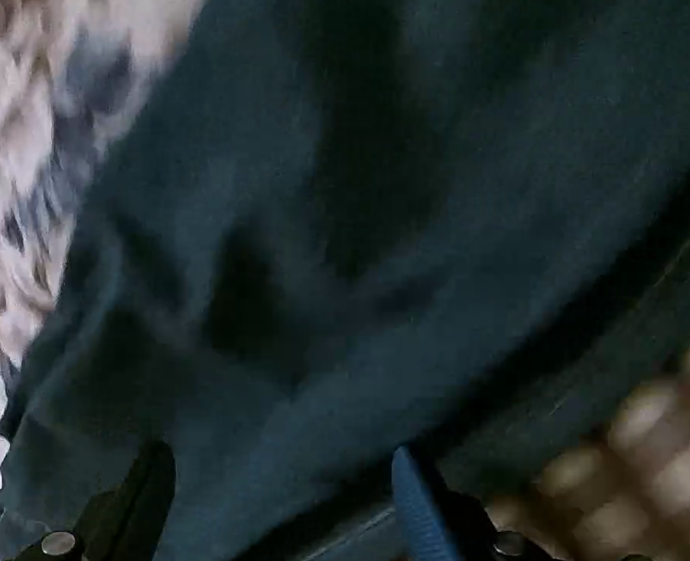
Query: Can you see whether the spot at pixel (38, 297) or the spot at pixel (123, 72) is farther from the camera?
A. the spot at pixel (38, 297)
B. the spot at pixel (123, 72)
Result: A
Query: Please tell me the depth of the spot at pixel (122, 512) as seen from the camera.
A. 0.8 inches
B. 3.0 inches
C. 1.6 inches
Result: B
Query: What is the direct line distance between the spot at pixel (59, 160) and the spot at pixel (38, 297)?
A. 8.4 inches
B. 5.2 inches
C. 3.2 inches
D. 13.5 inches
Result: C
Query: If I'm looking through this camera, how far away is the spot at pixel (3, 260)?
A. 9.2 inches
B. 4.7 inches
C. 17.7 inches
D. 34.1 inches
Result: A
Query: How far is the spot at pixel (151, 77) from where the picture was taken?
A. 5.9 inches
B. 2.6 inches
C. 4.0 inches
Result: A
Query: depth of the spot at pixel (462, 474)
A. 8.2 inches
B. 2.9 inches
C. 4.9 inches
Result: C
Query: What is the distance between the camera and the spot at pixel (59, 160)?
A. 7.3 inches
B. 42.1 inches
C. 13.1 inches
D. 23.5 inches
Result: A
